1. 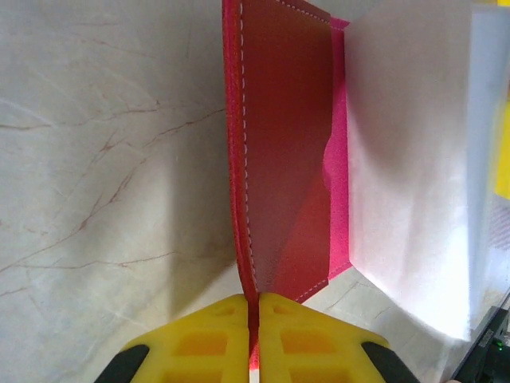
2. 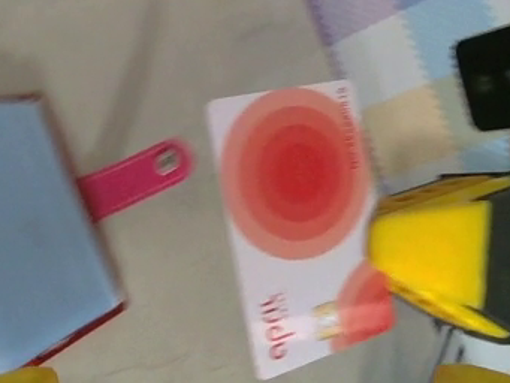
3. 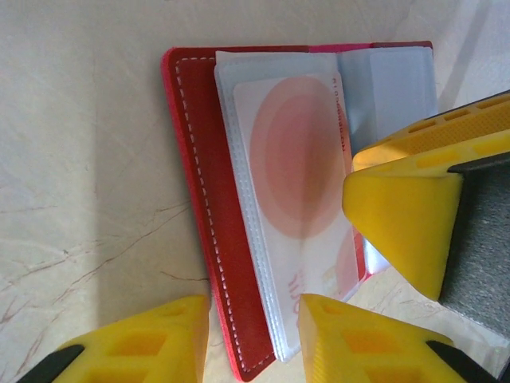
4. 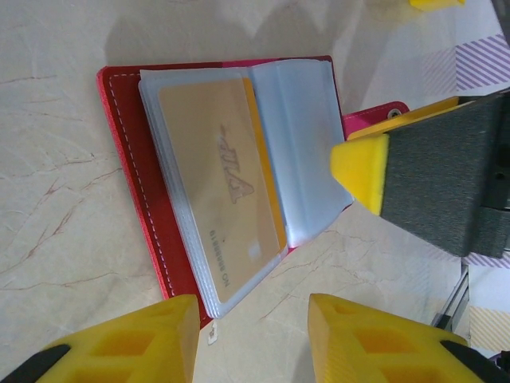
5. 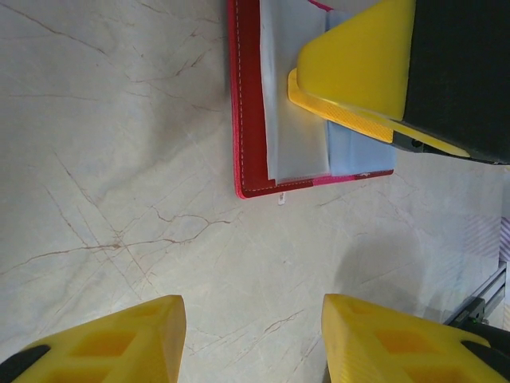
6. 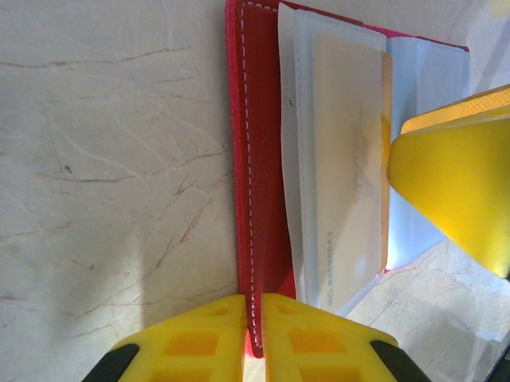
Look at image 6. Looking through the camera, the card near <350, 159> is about 105 millimeters away.
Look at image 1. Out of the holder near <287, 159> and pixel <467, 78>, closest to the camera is pixel <467, 78>.
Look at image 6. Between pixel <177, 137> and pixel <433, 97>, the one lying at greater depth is pixel <433, 97>.
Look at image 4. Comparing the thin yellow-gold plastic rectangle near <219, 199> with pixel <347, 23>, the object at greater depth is pixel <347, 23>.
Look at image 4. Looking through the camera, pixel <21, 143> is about 87 millimeters away.
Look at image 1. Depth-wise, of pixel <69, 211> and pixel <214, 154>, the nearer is pixel <69, 211>.
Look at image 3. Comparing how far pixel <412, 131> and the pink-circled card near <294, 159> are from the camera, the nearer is the pink-circled card near <294, 159>.
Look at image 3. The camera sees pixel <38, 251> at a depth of 68 millimeters.
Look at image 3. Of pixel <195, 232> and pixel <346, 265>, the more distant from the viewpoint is pixel <346, 265>.
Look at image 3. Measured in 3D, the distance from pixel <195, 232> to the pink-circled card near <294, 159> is 38 millimeters.
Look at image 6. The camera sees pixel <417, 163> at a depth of 81 millimeters.
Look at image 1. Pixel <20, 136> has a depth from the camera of 61 millimeters.
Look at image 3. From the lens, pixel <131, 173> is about 80 millimeters away.
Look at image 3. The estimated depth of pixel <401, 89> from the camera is 141 millimeters.
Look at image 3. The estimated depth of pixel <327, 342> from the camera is 63 millimeters.
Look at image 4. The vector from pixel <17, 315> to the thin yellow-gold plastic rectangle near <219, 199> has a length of 73 millimeters.
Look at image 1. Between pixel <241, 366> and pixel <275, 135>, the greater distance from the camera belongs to pixel <275, 135>.
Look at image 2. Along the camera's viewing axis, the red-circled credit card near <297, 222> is 183 millimeters out.
